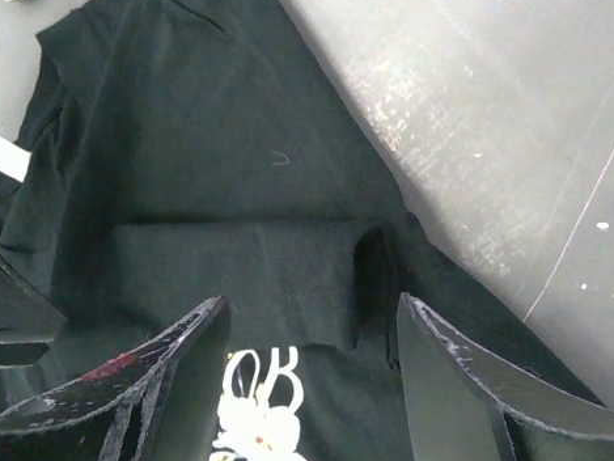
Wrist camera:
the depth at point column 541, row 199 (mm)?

It's 168 mm away.

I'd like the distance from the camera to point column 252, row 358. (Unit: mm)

The depth is 232 mm.

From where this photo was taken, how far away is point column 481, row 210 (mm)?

Its depth is about 179 mm.

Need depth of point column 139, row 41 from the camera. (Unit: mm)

I'd estimate 275 mm.

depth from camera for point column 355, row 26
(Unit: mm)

210 mm.

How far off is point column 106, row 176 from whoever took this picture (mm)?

Its depth is about 273 mm.

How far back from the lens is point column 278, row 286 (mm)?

Roughly 205 mm from the viewpoint.

